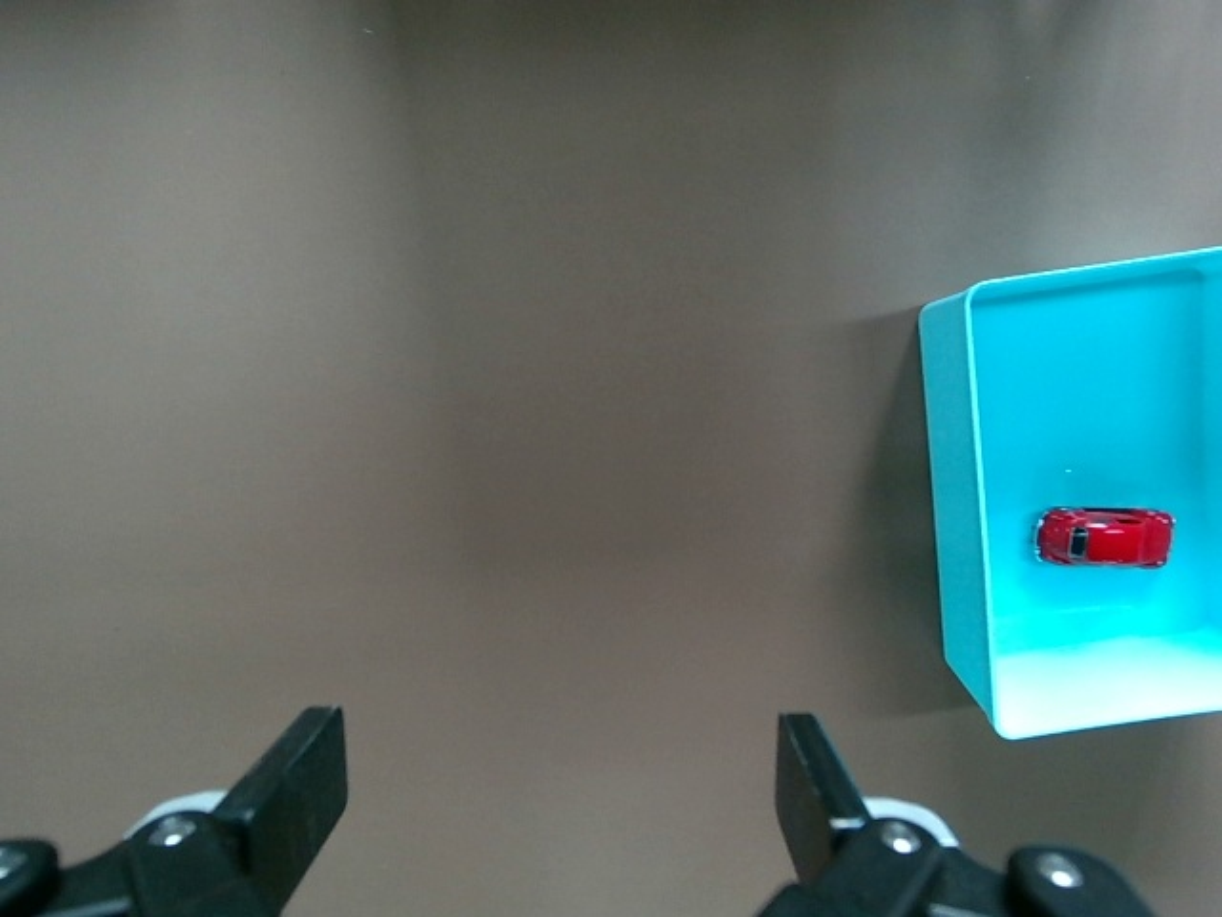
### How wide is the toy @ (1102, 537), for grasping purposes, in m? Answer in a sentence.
The estimated width of the toy @ (1102, 537) is 0.041 m.

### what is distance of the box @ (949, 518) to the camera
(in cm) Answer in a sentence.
Seen from the camera, the box @ (949, 518) lies at a depth of 55.3 cm.

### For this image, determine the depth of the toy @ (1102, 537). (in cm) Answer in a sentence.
Looking through the camera, the toy @ (1102, 537) is about 55.7 cm away.

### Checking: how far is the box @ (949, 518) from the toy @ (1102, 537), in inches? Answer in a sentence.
The straight-line distance between the box @ (949, 518) and the toy @ (1102, 537) is 4.7 in.

